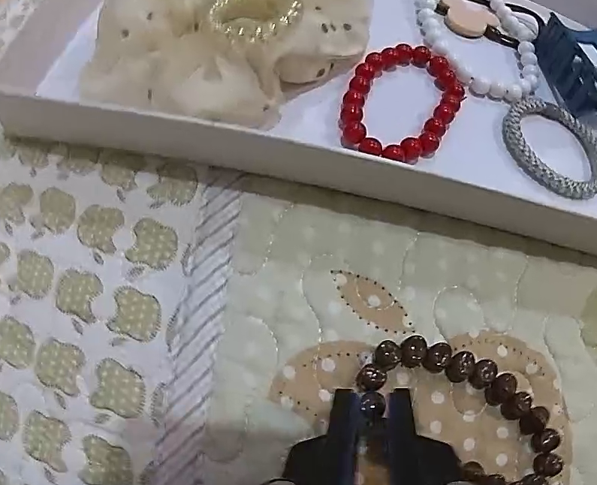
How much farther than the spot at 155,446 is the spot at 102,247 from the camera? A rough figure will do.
27 millimetres
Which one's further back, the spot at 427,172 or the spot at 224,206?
The spot at 224,206
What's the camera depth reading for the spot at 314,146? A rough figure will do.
148 millimetres
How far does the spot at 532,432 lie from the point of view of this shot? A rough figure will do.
141 millimetres
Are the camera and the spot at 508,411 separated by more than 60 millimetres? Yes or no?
Yes
